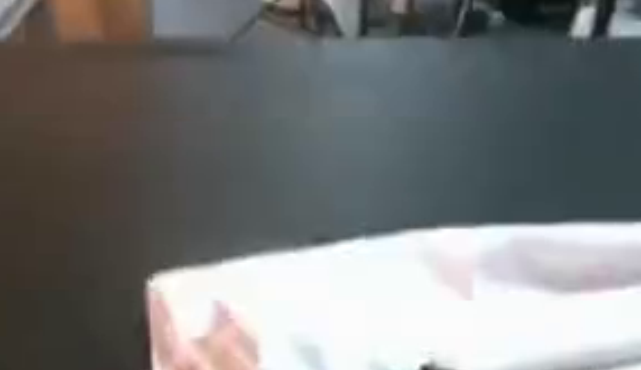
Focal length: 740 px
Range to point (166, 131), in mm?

427

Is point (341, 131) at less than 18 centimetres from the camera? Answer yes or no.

no

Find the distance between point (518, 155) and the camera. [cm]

41.5

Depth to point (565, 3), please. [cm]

397.9

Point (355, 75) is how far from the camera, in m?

0.531

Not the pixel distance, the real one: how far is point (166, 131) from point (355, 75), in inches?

6.3

